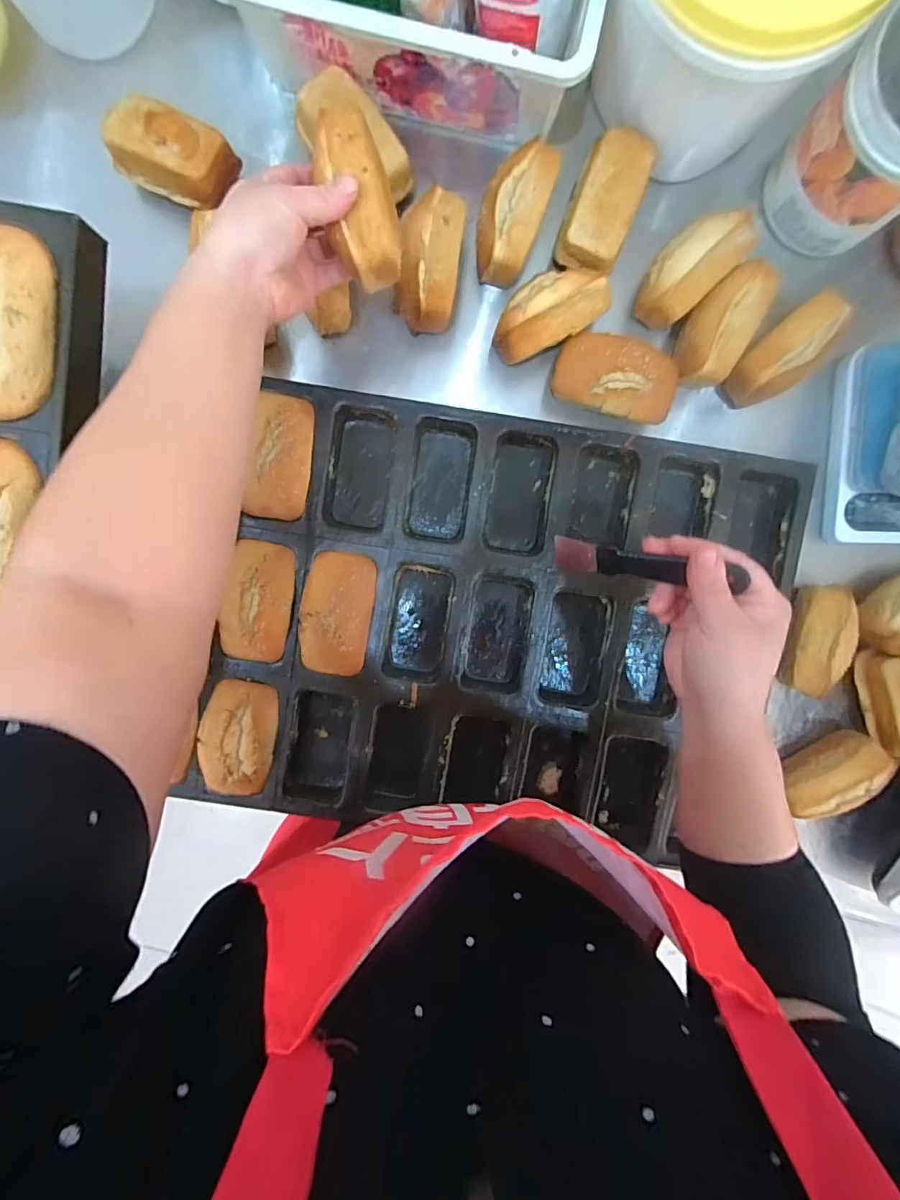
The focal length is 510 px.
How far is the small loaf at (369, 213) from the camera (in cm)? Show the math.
Opposite edges: (332, 104), (380, 291)
Physical size ≈ 13.4 cm
Size in the image = √((380 − 332)² + (291 − 104)²) = 193 px
Distance = focal length × physical size ÷ size in the image = 510 × 13.4 ÷ 193 = 35.4 cm
